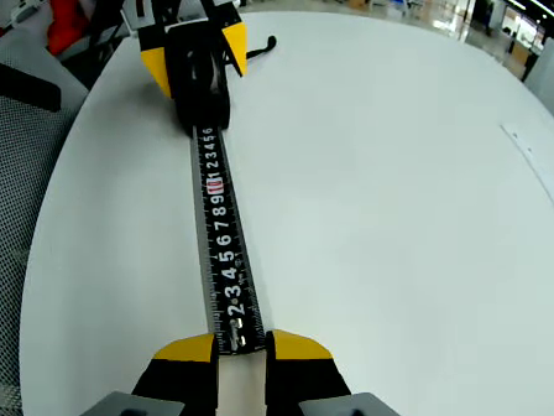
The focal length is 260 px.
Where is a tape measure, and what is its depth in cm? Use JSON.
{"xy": [238, 328], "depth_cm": 11.5}
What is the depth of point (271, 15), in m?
0.44
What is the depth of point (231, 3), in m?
0.18
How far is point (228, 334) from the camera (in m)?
0.11
